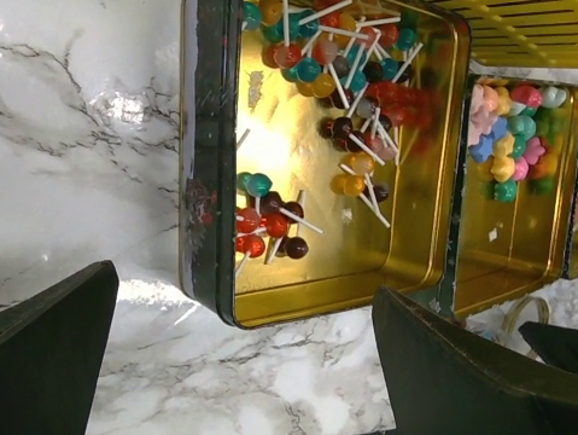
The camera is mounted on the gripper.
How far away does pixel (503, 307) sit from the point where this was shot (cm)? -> 50 cm
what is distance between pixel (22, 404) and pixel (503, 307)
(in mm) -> 494 mm
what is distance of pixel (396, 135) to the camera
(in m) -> 0.34 m
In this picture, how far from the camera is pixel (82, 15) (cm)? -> 21 cm
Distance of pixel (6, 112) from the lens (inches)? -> 8 in
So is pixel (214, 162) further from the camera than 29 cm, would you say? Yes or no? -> No
